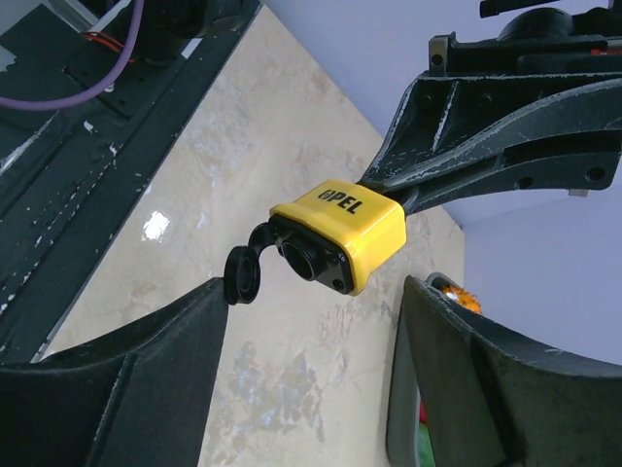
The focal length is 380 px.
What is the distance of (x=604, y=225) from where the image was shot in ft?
2.486

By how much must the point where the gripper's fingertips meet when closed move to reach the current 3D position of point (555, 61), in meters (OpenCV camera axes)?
(0.111, -0.100, 0.026)

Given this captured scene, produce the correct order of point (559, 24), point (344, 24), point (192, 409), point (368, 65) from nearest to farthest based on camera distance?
point (192, 409)
point (559, 24)
point (344, 24)
point (368, 65)

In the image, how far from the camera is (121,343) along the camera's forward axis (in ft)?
0.268

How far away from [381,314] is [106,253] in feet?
1.421

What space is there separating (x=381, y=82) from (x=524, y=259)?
0.492 m

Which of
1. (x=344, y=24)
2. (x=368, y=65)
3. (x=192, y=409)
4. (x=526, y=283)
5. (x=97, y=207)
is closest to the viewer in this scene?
(x=192, y=409)

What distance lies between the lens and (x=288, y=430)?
455 millimetres

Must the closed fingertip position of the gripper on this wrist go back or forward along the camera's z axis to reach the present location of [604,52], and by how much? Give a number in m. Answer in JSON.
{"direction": "forward", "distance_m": 0.021}

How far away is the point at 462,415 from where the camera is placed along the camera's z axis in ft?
0.283

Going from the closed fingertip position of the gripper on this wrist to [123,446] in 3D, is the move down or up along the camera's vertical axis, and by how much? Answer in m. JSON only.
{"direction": "down", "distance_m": 0.020}

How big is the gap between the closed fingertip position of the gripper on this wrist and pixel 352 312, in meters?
0.455

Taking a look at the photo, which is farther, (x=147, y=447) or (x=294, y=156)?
(x=294, y=156)

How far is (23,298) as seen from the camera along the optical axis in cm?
30.4

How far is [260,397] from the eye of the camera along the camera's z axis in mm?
439

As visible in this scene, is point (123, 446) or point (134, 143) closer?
point (123, 446)

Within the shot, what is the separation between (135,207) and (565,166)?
14.51 inches

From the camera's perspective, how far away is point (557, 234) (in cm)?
81.4

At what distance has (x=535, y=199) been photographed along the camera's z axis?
34.67 inches

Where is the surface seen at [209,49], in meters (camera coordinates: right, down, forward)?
(-0.147, -0.257, 0.512)

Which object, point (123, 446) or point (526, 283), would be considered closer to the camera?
point (123, 446)

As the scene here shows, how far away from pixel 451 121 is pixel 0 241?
342 millimetres

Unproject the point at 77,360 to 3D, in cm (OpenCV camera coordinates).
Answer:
(-4.4, 2.2, 6.9)

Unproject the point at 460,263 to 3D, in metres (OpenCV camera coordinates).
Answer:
(0.340, 0.057, 0.918)

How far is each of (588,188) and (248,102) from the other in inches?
17.76

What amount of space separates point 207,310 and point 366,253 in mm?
58

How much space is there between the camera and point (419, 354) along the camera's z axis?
12.1cm
